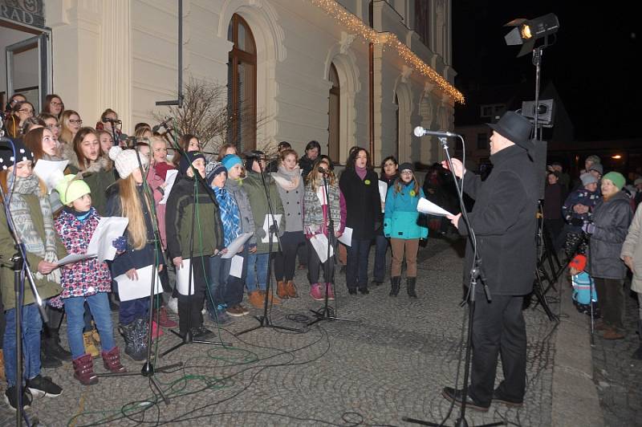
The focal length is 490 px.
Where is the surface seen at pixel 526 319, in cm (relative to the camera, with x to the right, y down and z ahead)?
(258, 133, 620)

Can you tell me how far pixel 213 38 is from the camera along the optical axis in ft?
33.0

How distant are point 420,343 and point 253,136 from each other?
310 inches

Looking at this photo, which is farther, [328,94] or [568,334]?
[328,94]

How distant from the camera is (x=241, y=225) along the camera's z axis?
6129mm

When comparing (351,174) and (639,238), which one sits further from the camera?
(351,174)

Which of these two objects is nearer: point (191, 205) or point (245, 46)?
point (191, 205)

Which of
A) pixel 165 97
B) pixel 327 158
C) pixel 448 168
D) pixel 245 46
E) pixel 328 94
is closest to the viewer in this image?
pixel 448 168

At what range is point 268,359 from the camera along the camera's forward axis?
463 centimetres

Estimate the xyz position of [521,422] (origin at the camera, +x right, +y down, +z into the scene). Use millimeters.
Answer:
(1449, 1513, 3568)

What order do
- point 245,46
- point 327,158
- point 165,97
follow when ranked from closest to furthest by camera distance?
point 327,158, point 165,97, point 245,46

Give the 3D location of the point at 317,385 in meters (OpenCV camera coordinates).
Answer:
(-0.03, 1.42, 4.05)

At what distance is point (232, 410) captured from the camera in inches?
142

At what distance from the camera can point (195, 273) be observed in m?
5.12

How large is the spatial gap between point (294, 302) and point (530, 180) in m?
4.00

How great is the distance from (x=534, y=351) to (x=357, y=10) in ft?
46.3

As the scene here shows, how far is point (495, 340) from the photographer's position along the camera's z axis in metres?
3.63

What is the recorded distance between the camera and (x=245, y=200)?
6.37 metres

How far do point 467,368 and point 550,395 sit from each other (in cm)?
131

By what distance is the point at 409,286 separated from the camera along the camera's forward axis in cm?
719

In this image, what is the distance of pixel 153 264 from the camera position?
4430 mm

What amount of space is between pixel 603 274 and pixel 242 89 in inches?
353

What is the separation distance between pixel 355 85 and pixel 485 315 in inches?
549
